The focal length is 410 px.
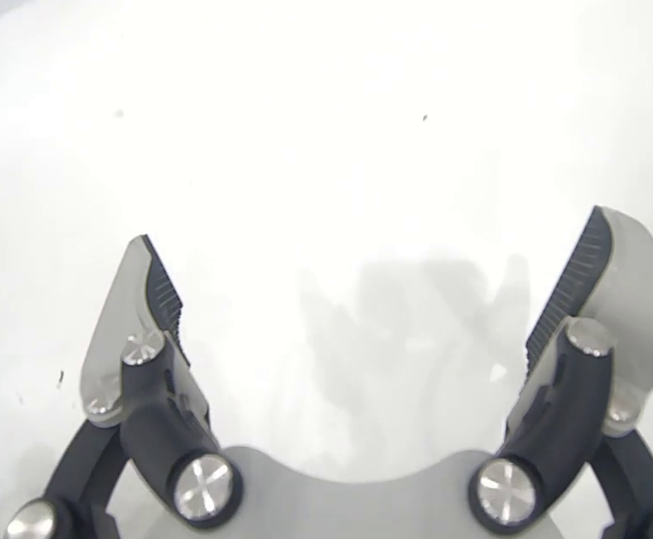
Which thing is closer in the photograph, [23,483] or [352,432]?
[352,432]

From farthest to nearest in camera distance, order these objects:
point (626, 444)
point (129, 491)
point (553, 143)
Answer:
point (129, 491) > point (553, 143) > point (626, 444)

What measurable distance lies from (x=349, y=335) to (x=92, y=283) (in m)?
0.21

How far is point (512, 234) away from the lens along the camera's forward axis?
217 millimetres

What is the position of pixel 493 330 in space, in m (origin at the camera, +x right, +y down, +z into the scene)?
(0.090, 0.032, 0.215)

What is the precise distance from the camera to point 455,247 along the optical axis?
0.743 ft

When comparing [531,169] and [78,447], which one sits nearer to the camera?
[78,447]

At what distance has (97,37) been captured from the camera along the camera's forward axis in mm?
363

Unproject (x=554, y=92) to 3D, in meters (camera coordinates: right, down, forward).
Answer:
(0.134, -0.101, 0.217)

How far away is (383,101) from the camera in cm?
25.4

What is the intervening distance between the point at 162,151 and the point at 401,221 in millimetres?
196

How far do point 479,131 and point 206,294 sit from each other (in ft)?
0.66

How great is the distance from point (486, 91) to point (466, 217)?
0.08 m

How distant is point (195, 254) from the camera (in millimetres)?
287

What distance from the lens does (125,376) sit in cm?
8.2

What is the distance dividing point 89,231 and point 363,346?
23.7cm

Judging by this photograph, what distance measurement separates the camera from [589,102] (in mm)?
210

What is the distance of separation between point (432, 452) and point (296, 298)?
0.362 ft

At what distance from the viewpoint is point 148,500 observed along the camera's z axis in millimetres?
270

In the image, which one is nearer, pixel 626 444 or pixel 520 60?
pixel 626 444

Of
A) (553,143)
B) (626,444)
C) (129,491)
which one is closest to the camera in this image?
(626,444)

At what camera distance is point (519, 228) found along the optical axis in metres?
0.22

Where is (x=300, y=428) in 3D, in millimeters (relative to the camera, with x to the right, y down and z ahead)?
(-11, 89, 244)
